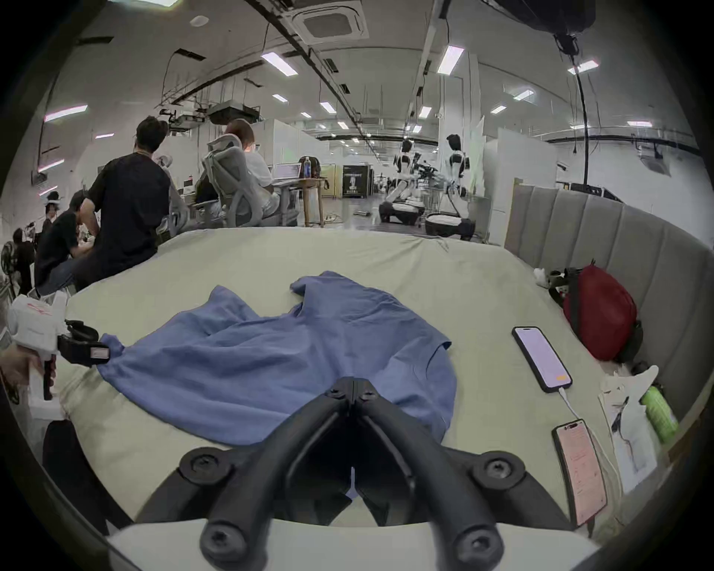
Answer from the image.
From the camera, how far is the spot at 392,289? 488 mm.
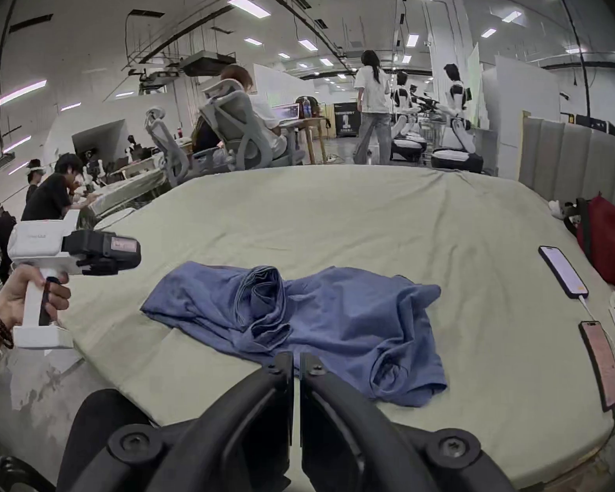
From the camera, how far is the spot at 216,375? 205 mm.
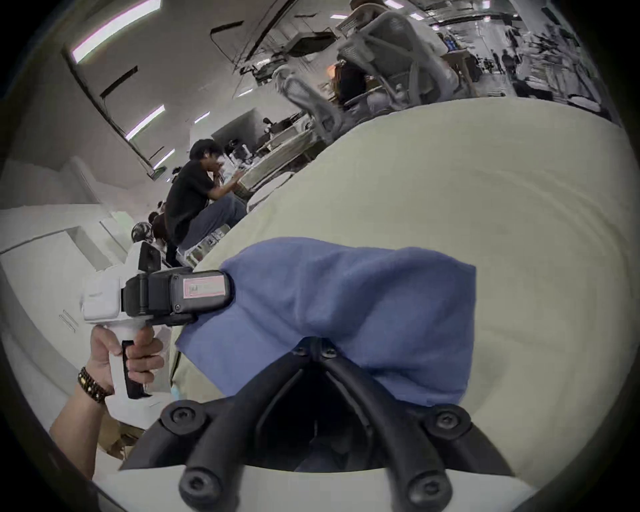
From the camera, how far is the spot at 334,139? 1347 mm.
